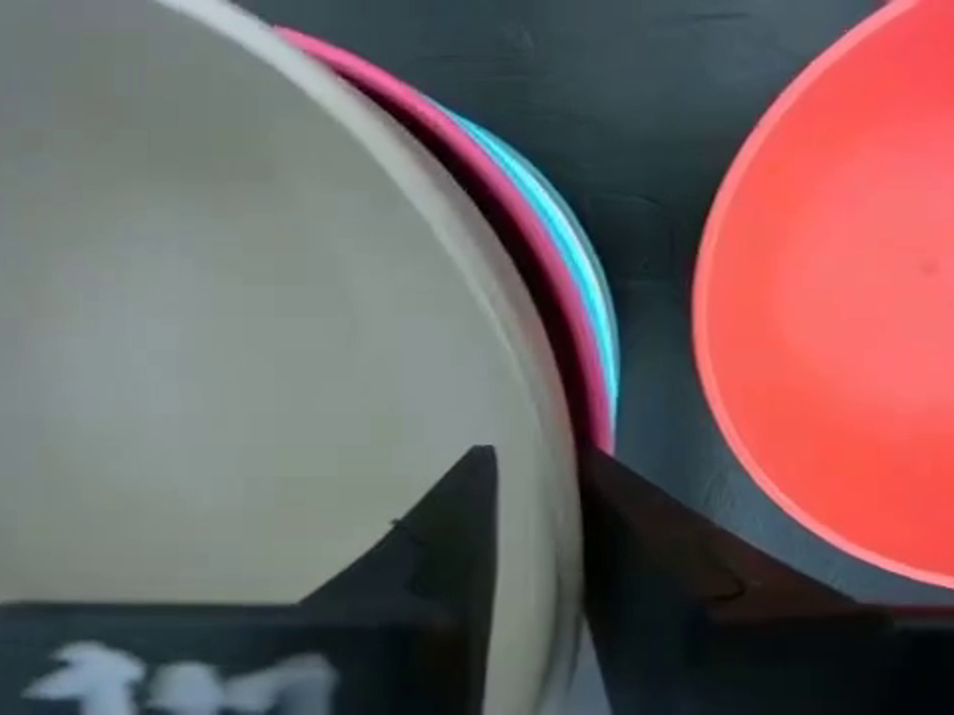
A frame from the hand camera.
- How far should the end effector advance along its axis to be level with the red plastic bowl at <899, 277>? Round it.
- 0.10 m
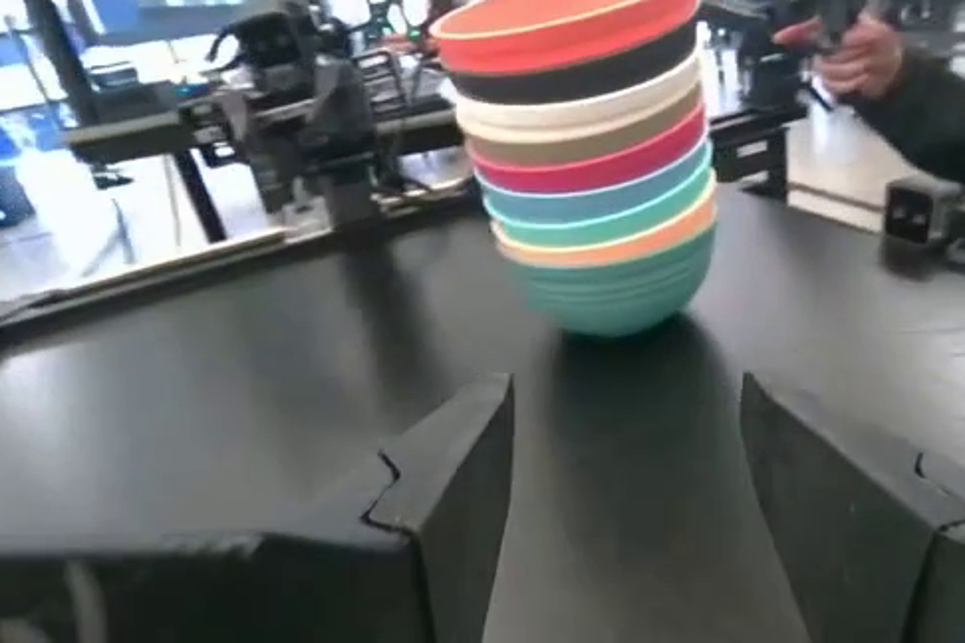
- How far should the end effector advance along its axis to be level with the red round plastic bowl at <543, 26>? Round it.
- 0.23 m
